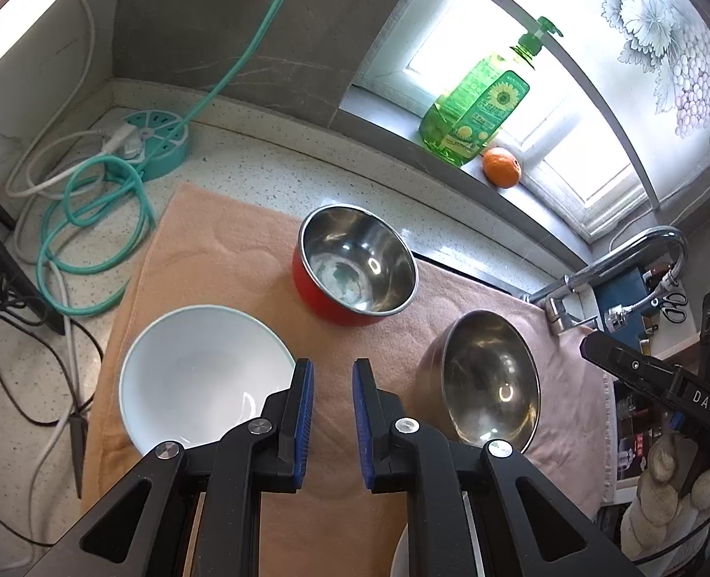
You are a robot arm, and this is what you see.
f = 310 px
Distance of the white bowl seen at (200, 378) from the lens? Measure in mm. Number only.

174

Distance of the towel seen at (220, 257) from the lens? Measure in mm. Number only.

248

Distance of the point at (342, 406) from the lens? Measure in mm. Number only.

241

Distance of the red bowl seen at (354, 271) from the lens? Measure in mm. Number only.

290

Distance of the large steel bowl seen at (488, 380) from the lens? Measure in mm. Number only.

278

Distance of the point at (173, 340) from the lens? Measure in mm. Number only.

158

